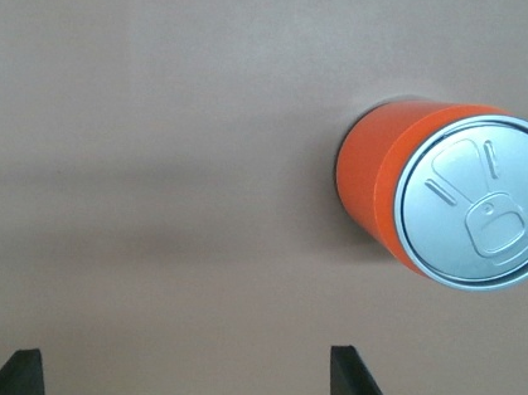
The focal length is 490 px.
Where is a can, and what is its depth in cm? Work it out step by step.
Position in the image: (461, 188)
Edge pixels: (415, 271), (493, 107)
Span in the image = sqrt((493 - 415)^2 + (271 - 107)^2) = 182 px
Actual span ≈ 16.3 cm
Distance from the camera = focal length * actual span / span in the image = 490 * 16.3 / 182 = 43.9 cm
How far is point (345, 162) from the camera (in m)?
0.586
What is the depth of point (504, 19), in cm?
60.4
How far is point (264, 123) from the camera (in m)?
0.632
